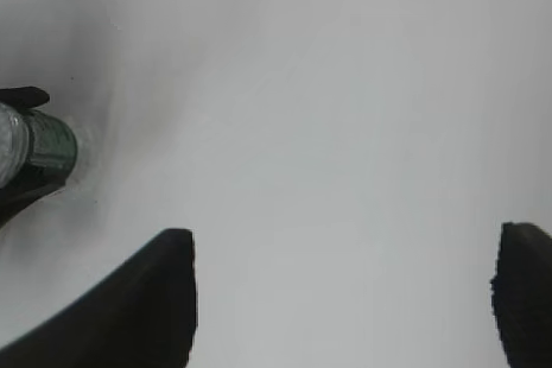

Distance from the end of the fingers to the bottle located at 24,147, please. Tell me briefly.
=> 29.9 cm, roughly.
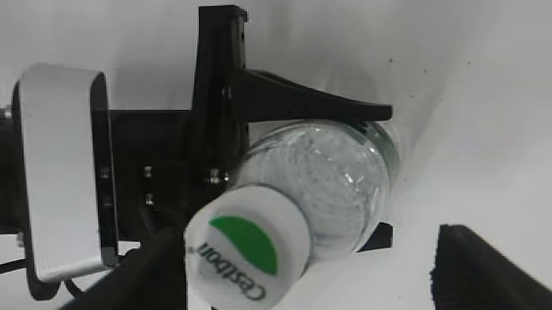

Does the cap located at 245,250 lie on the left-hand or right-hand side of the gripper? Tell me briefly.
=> My answer: left.
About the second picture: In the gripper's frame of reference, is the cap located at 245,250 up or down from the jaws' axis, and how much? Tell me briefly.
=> Just 0.5 cm up.
